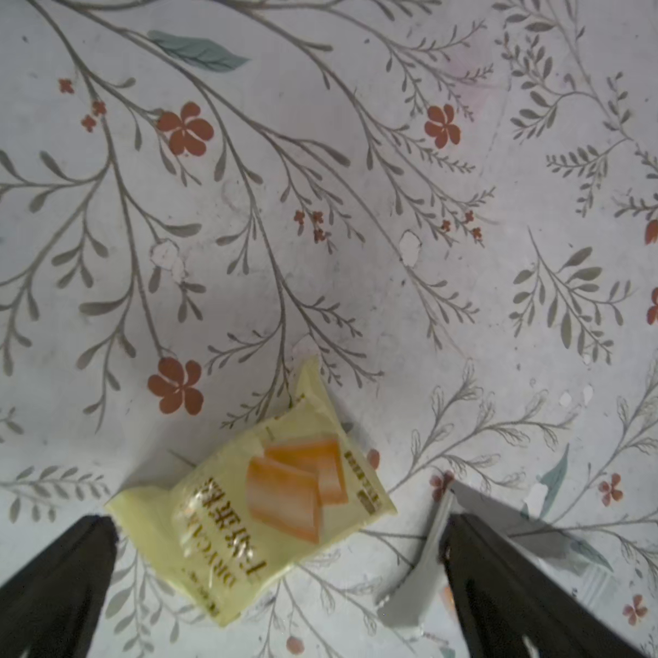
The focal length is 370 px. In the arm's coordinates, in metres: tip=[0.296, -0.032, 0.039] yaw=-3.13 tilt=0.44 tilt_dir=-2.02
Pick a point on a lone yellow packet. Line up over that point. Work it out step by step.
Lone yellow packet: pixel (260, 508)
Spot straight below the gripper: (279, 505)
Offset right in the image ≈ -0.006 m
Offset up in the image ≈ -0.001 m
Image right, in the arm's axes = (cos(yaw), sin(yaw)) = (cos(-3.13), sin(-3.13)) = (-1.000, -0.012)
Image up, in the arm's axes = (-sin(yaw), cos(yaw)) = (0.012, -1.000)
Move = offset right × image right + offset up × image up = -0.006 × (-1.000, -0.012) + (-0.001) × (0.012, -1.000) = (0.006, 0.001) m
Target = tip + move = (0.296, -0.032) + (0.006, 0.001) = (0.302, -0.031) m
Length of the move = √(0.006² + 0.001²) = 0.006 m
Lined up already (within 0.02 m)? 0.006 < 0.02, so yes
